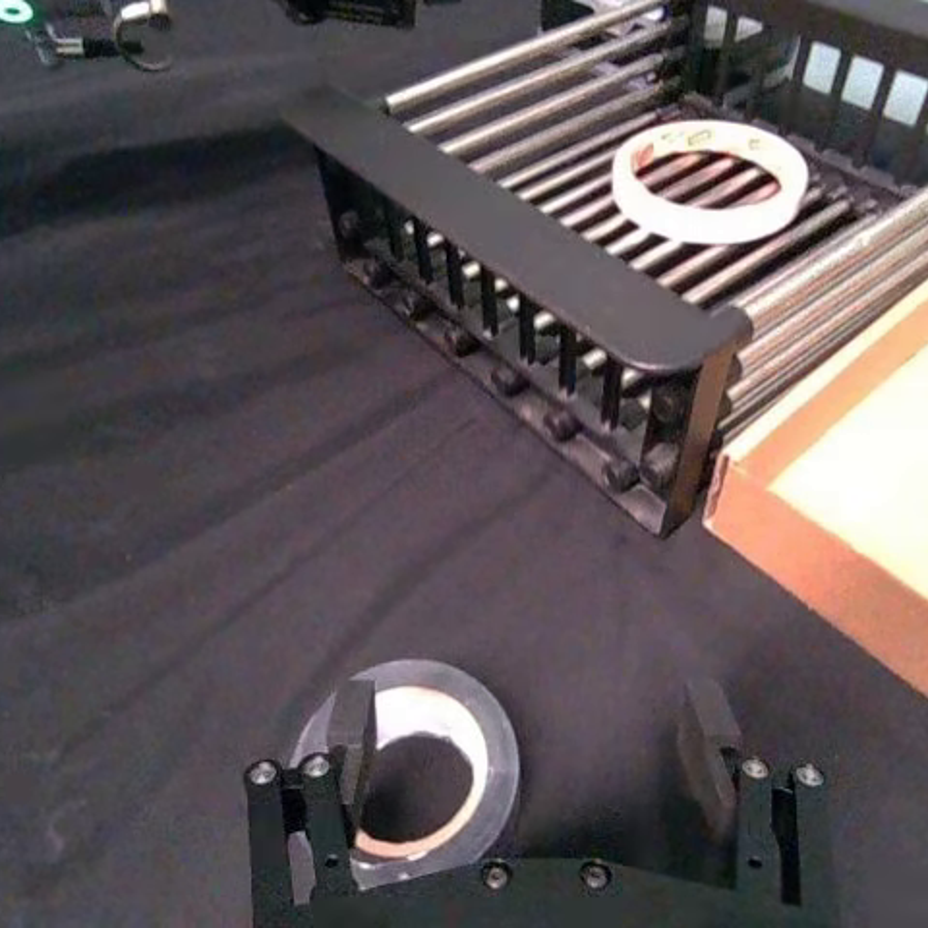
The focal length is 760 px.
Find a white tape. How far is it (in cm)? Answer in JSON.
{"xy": [681, 223], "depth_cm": 34.9}
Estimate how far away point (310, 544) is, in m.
0.274
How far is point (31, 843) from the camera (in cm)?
21.3
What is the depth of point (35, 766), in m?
0.227
